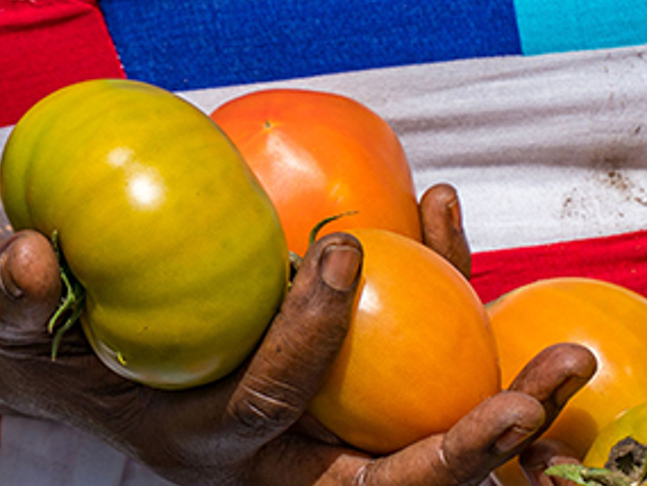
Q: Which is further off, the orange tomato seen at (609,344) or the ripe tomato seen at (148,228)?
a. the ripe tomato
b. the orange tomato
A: b.
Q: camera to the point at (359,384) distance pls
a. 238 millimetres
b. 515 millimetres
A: b.
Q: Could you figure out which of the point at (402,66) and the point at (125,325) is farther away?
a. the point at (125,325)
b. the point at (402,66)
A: b.
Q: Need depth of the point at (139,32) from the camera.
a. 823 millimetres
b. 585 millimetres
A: b.
